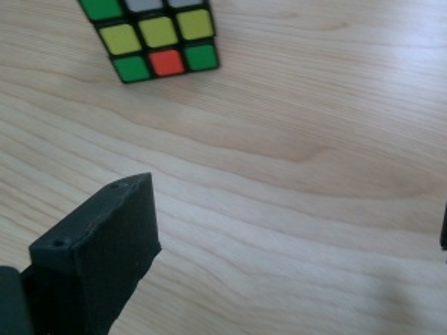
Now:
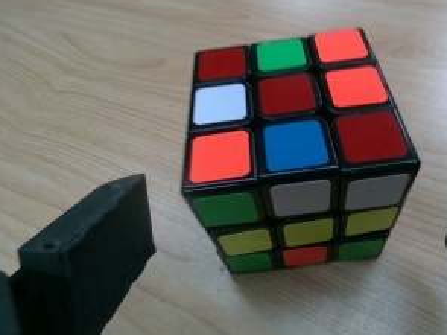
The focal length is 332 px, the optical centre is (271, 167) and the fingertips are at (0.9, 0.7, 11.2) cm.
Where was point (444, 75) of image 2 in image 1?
out of view
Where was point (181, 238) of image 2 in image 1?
[88, 65]
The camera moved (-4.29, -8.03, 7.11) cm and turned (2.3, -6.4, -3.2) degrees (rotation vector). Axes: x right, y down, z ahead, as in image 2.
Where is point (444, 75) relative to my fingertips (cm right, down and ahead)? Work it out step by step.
Same point in image 1: out of view, so can't triangulate
Depth ≈ 17.0 cm
Right of the camera = (x - centre x) · depth / focal length = (444 - 271) · 17.0 / 332 = 8.9 cm
Down from the camera = (y - centre y) · depth / focal length = (75 - 167) · 17.0 / 332 = -4.7 cm
From the fingertips = (right, down, depth) - fingertips = (8.9, -4.7, 17.0) - (0.9, 0.7, 11.2) = (8.0, -5.4, 5.8) cm
Between the fingers? no
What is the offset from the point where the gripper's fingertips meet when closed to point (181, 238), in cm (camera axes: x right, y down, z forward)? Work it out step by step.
Same point in image 1: (88, 65)
Lens distortion: small
Without the rotation = (88, 65) rotated by (-2.3, 6.4, 3.2) degrees = (141, 76)
Disparity in y = 76 - 238 = -162 px
Pixels from centre = 76 - 167 = -91 px
Depth = (focal length · move down - pixels from centre · move ahead) / disparity = (332 · (-8.03) - (-91) · 7.11) / (-162) = (-2665.96 - (-647.01)) / (-162) = -2018.95 / (-162) = 12.5 cm
Right of the camera = (x - centre x) · depth / focal length = (181 - 271) · 12.5 / 332 = -3.4 cm
Down from the camera = (y - centre y) · depth / focal length = (238 - 167) · 12.5 / 332 = 2.7 cm
From the fingertips = (right, down, depth) - fingertips = (-3.4, 2.7, 12.5) - (0.9, 0.7, 11.2) = (-4.3, 2.0, 1.3) cm
Between the fingers? no
